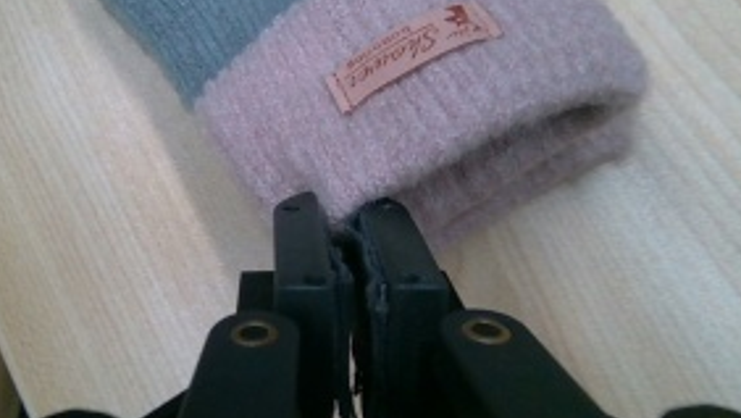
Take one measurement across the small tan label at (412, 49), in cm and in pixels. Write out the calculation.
Actual span ≈ 3.5 cm
Endpoints: (332, 90), (485, 13)
Span in pixels = √((485 − 332)² + (90 − 13)²) = 171 px
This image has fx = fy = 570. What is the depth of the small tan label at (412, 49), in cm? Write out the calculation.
Depth = focal length × actual span / span in pixels = 570 × 3.5 / 171 = 11.7 cm
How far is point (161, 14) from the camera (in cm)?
14.7
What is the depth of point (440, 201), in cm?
12.9
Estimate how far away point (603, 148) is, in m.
0.142
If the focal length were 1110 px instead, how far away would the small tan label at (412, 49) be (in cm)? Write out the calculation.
Depth = focal length × actual span / span in pixels = 1110 × 3.5 / 171 = 22.7 cm
